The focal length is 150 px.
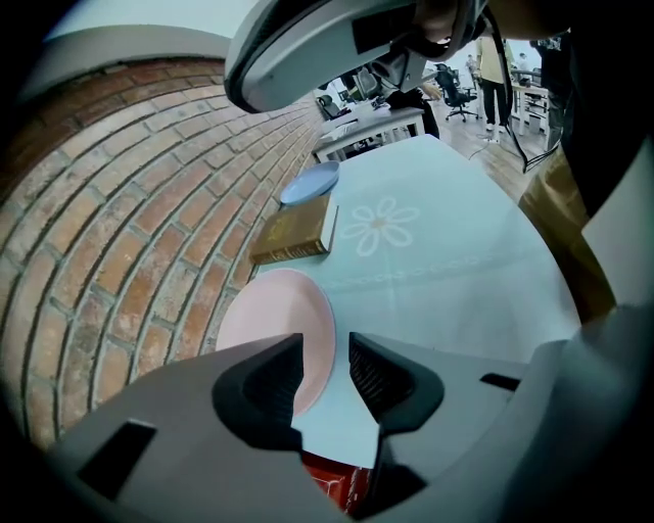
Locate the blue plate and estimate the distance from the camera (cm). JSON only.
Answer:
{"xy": [310, 184], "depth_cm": 60.1}

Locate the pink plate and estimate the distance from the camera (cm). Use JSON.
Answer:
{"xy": [271, 321], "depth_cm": 29.3}

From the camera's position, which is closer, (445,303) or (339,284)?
(445,303)

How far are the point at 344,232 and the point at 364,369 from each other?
1.000 feet

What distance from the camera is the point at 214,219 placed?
0.349m

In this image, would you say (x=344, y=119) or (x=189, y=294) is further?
(x=344, y=119)

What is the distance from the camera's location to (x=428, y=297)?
19.6 centimetres

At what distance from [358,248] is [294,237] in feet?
0.480

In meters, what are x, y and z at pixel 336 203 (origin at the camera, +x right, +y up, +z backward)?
(0.031, 0.165, -0.439)

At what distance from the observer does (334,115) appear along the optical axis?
3.988 feet

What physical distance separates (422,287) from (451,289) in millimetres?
42

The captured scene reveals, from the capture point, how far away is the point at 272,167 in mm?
611

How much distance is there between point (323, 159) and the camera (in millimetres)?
1118

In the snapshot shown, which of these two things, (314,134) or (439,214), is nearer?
(439,214)

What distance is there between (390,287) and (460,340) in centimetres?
12.4

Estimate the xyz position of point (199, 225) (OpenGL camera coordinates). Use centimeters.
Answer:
(-30.6, 8.4, -31.1)

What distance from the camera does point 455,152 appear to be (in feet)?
1.092

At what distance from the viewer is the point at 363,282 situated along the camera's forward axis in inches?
10.29

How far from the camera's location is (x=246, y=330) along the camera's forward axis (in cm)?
30.1
